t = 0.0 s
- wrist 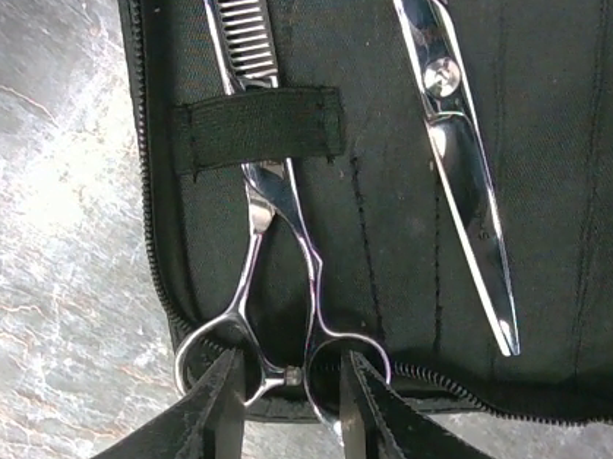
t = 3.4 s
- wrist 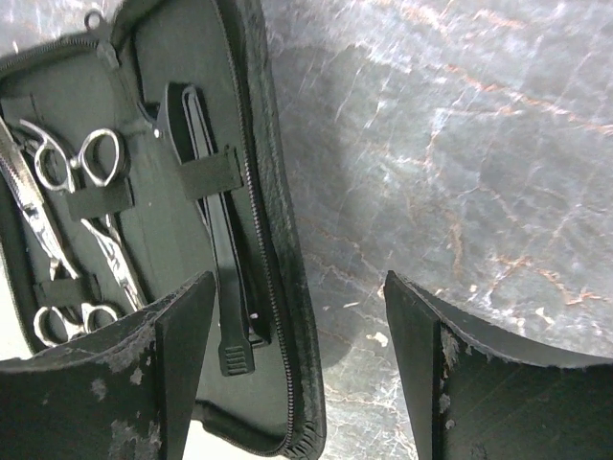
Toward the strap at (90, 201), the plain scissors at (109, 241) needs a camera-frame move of 7 mm left, 22 mm up and 8 mm back.
